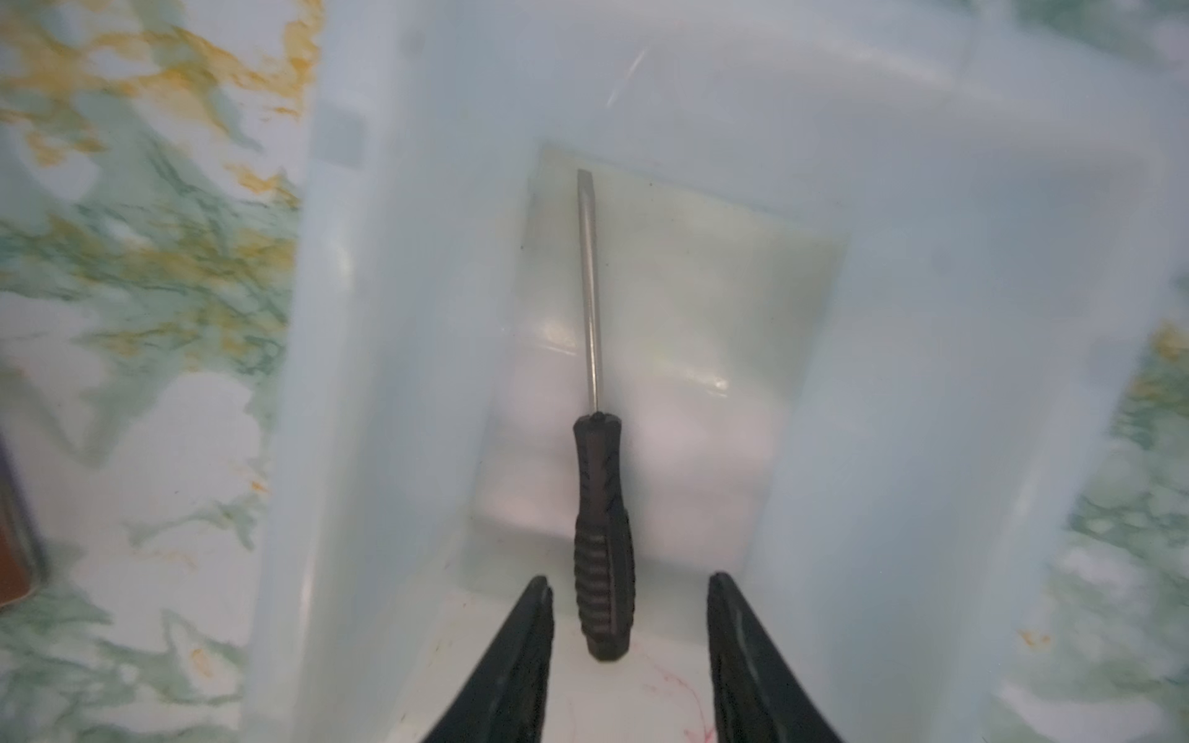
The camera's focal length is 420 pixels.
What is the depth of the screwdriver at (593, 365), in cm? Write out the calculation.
True size ≈ 14.5 cm
Opposite edges: (584, 169), (608, 660)
Size in pixels = √((608 − 584)² + (660 − 169)²) = 492 px
Distance from the camera = focal length × true size ÷ size in pixels = 420 × 14.5 ÷ 492 = 12.4 cm
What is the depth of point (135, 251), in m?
0.13
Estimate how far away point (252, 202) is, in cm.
12.8
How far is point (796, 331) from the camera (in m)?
0.13
